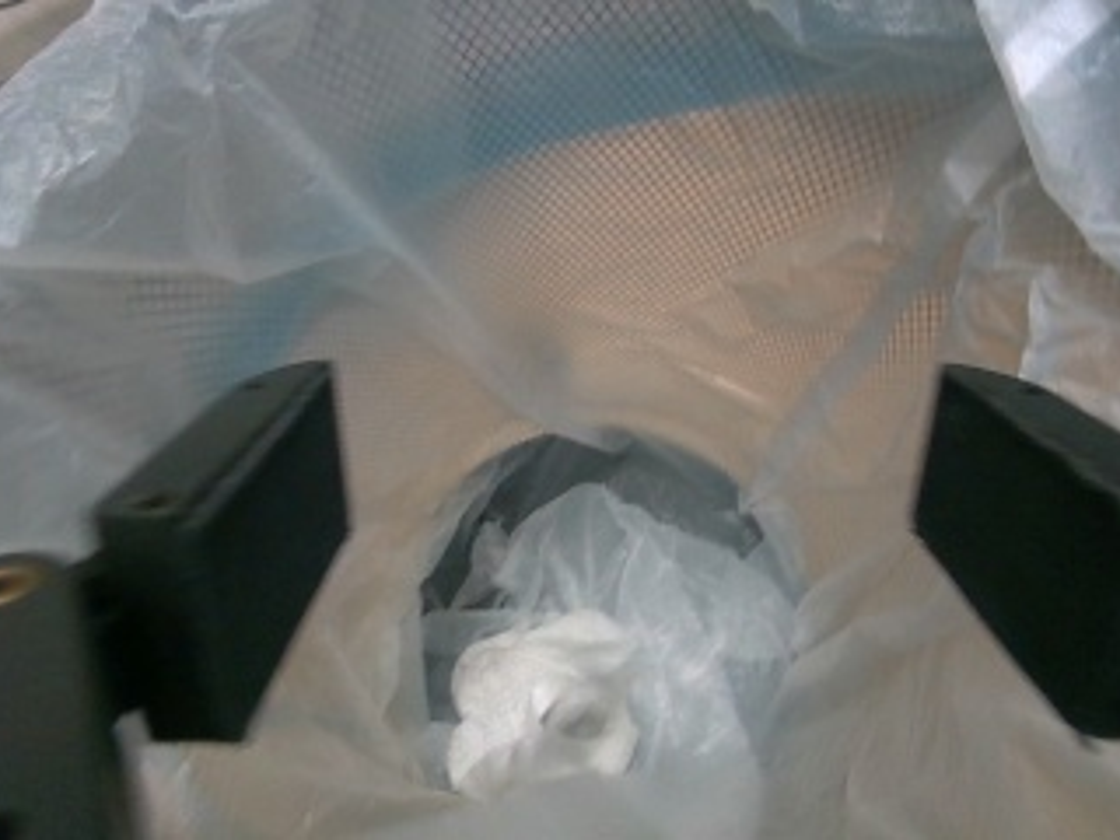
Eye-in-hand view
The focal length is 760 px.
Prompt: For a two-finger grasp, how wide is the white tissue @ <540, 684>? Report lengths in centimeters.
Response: Something like 6.8 cm.

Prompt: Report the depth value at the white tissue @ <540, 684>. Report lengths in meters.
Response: Roughly 0.305 m.

